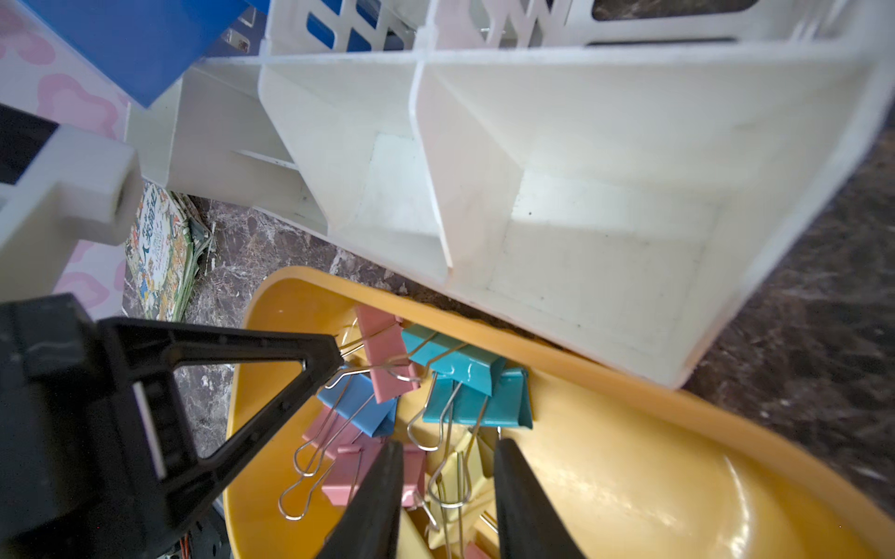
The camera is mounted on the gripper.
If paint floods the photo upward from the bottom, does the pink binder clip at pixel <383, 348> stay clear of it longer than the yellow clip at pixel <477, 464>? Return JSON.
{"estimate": "yes"}
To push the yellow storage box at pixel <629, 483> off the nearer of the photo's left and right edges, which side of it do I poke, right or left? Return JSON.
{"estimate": "left"}
